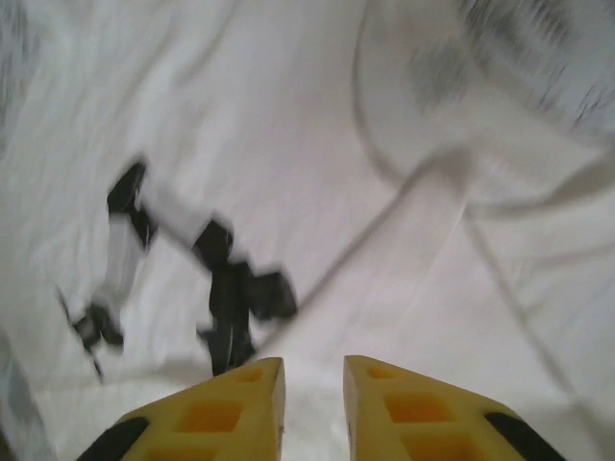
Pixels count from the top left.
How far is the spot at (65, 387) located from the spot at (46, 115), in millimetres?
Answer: ~325 millimetres
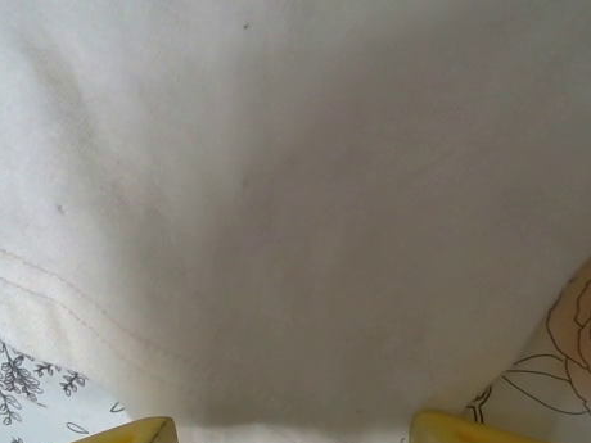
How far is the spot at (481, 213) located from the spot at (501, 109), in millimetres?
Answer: ~15 millimetres
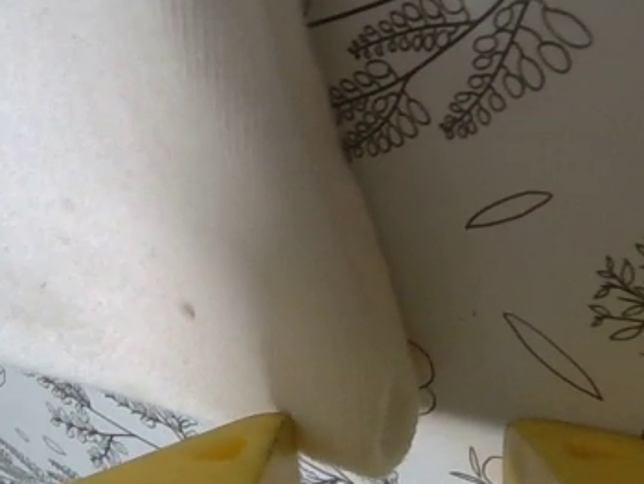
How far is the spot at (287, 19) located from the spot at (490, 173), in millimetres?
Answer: ~27 millimetres
